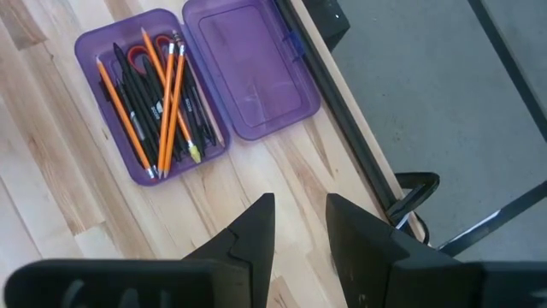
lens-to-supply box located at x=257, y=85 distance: 0.419 m
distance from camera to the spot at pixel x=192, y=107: 0.390 m
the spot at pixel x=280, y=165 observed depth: 0.414 m
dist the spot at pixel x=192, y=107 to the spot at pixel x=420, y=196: 0.349 m
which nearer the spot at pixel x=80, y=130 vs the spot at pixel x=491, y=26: the spot at pixel x=80, y=130
